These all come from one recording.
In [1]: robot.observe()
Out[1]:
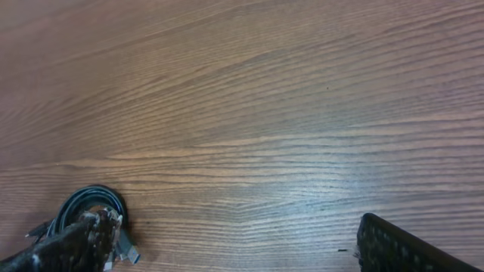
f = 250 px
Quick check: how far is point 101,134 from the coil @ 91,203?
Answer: 0.107m
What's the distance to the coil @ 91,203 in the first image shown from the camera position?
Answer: 0.308m
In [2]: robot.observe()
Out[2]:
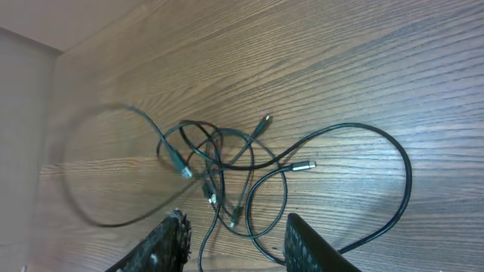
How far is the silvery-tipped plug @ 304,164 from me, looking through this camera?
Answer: 0.318m
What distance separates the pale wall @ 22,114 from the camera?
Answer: 0.765m
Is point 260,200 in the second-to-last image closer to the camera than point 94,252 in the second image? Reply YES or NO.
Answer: YES
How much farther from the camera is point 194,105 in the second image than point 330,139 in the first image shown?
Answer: 0.190m
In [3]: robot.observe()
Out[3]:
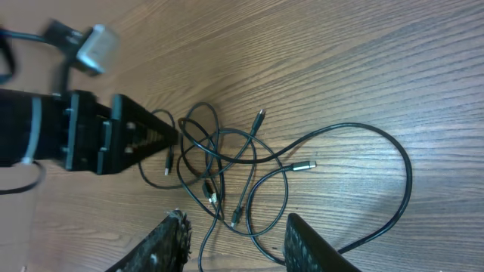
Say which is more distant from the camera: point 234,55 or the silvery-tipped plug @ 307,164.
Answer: Point 234,55
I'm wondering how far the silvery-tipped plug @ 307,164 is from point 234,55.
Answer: 0.219m
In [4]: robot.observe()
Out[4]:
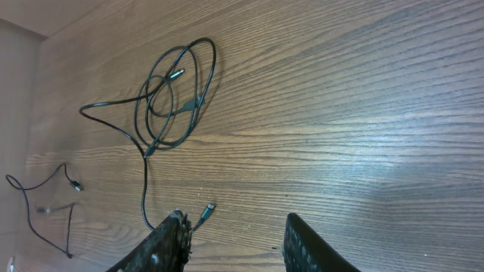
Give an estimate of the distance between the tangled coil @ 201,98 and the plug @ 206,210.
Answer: 0.179m
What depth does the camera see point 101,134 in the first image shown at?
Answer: 0.366m
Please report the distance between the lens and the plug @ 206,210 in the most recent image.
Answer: 0.377m
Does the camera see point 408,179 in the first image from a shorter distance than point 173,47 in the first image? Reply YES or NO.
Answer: YES
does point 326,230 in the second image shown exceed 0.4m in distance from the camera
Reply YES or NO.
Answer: NO
